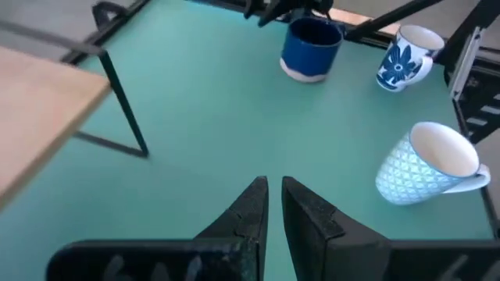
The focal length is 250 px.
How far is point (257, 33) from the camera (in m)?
0.592
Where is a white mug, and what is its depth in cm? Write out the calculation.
Position in the image: (431, 167)
Edge pixels: (420, 123), (436, 195)
Span in pixels = sqrt((436 - 420)^2 + (195 - 123)^2) = 74 px
True span: about 9.5 cm
Depth = focal length * true span / span in pixels = 250 * 9.5 / 74 = 32.1 cm
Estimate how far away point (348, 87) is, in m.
0.515
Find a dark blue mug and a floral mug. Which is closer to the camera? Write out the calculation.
Dark blue mug: at (315, 34), depth: about 51.2 cm
Floral mug: at (417, 45), depth: about 44.5 cm
Depths: 44.5 < 51.2
Closer to the camera: floral mug
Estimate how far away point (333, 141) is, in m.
0.427
